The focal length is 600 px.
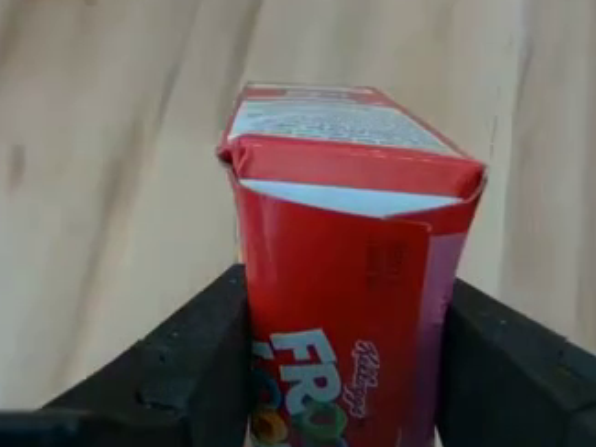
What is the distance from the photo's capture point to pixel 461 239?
82 mm

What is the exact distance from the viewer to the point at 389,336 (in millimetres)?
84

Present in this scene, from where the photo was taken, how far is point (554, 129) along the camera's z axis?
1.233ft

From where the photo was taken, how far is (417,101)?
1.251 feet

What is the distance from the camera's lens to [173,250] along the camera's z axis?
1.163 feet

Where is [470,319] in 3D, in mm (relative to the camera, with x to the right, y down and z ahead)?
(24, 13, 83)

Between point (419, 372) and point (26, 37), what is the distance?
399 millimetres

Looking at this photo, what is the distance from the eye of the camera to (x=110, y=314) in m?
0.344

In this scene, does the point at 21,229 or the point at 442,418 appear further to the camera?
the point at 21,229

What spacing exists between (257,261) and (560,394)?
0.041m

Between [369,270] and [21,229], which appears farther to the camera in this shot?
[21,229]

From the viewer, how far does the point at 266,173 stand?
8.1cm

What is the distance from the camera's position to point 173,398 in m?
0.061

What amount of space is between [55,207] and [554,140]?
314mm

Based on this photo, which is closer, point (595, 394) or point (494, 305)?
point (595, 394)

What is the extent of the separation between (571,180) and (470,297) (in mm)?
312

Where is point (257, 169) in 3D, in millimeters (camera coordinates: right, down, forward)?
(-6, -8, 82)

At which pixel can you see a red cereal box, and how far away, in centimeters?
[345,312], 8.2 centimeters
